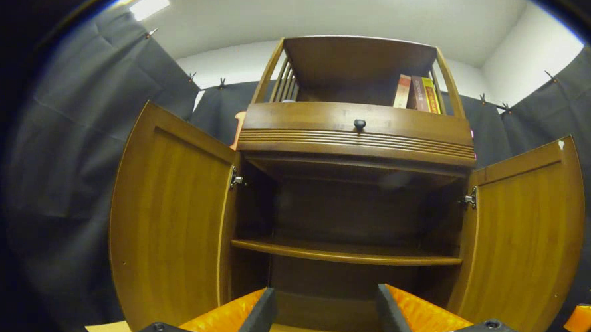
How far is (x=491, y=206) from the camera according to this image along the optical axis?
0.268 m

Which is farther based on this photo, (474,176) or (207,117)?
(207,117)

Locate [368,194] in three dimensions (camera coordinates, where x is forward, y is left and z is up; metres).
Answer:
(0.736, -0.267, -0.114)

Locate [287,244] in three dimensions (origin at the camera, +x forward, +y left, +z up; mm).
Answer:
(493, 24, -220)

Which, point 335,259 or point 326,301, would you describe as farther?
point 326,301

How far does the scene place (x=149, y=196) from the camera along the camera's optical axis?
0.264 meters

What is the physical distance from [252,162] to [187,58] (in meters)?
2.897

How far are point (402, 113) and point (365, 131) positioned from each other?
0.117 m

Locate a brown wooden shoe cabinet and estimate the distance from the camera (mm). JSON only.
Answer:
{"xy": [355, 134], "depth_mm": 456}

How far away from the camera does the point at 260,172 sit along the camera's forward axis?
0.636m

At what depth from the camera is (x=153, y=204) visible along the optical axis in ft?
0.891

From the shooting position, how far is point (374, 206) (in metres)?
0.720

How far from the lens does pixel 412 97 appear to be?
620 millimetres

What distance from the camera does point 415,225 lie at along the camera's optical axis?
0.662 meters

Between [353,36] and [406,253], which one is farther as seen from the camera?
[353,36]

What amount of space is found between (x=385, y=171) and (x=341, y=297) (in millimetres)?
589

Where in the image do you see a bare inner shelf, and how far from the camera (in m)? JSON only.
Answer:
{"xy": [345, 254], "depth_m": 0.401}

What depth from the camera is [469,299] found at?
0.757ft

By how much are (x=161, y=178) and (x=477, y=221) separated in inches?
23.24
